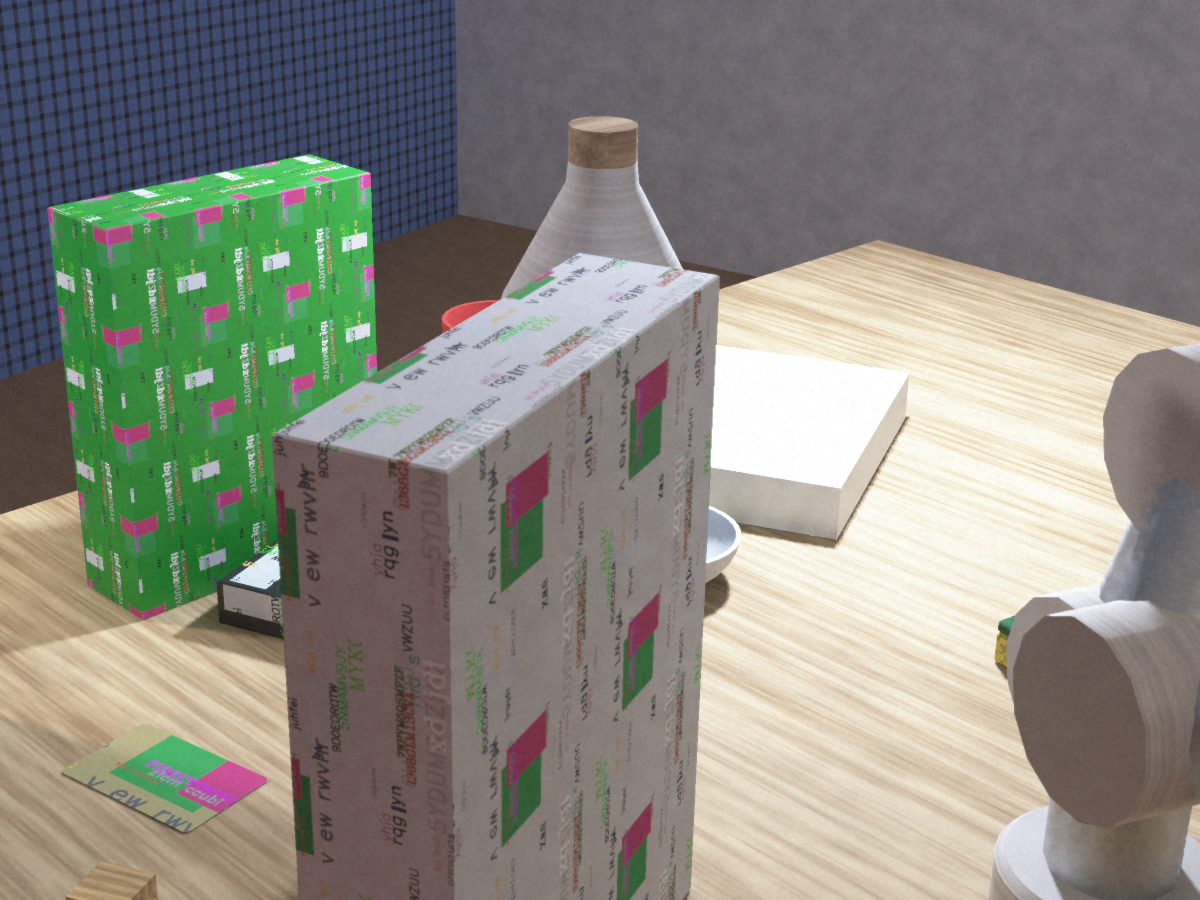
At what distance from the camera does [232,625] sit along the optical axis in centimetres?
98.9

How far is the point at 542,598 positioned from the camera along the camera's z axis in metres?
0.577

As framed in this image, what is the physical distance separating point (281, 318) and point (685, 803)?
1.305ft

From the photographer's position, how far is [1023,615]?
2.344ft

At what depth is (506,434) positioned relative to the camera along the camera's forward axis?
530 millimetres

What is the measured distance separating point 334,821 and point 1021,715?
0.242m

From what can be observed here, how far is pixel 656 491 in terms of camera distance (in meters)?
0.653

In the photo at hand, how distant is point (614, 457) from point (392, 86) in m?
4.198

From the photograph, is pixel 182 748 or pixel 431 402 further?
pixel 182 748

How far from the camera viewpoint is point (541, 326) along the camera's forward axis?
614 mm

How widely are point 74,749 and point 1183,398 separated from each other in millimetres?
554

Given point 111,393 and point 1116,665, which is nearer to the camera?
point 1116,665

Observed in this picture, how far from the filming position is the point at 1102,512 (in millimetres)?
1149

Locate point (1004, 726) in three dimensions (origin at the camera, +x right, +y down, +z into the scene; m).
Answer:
(0.206, 0.141, 0.910)

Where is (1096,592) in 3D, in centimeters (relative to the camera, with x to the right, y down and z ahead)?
(19.3, 5.6, 69.5)

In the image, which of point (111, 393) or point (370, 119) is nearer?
point (111, 393)

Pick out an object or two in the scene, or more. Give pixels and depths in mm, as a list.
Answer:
- box (204, 359): 972 mm

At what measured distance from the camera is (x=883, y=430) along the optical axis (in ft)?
3.957
